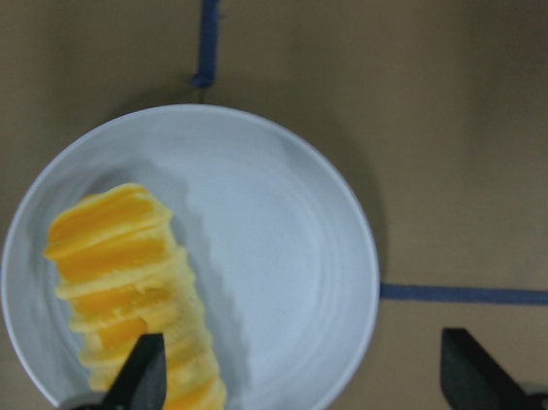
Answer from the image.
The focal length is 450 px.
> My fingers vs the plate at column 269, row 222: how far apart, left to right? (Unit: centimetres) Answer in JSON. Use signs: + is right.
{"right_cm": -1.0}
> Does the TCP fall short of the plate after 30 cm along its heading? Answer in JSON.
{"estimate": false}
> camera view, up or down, to get the fingers pointed at the plate
Answer in JSON.
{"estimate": "up"}
